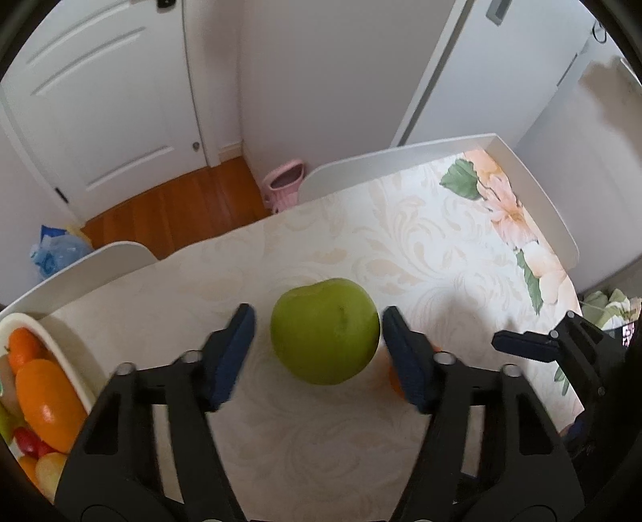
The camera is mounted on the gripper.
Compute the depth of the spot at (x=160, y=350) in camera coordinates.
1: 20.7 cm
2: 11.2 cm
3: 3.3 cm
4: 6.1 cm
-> 2
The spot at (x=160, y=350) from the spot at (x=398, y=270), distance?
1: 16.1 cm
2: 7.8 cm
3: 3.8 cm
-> 1
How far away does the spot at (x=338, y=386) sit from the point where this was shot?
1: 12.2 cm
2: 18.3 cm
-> 1
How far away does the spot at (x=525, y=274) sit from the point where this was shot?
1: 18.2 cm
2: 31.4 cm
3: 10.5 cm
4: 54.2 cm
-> 1
